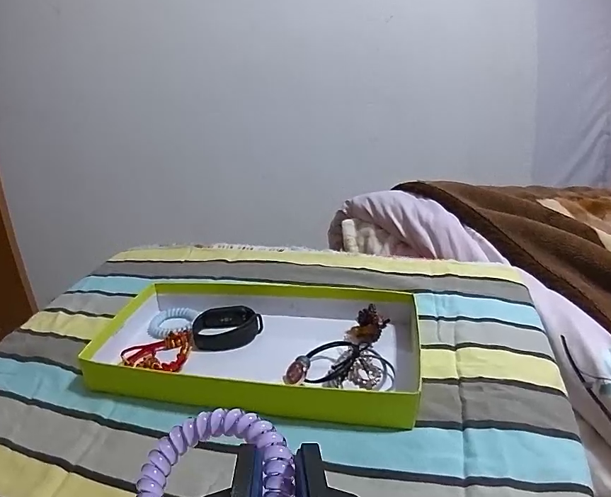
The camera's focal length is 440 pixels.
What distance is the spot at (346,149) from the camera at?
about 5.0 feet
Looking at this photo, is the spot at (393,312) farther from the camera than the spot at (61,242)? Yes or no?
no
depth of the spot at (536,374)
about 1.1 feet
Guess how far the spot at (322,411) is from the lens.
about 1.0 feet
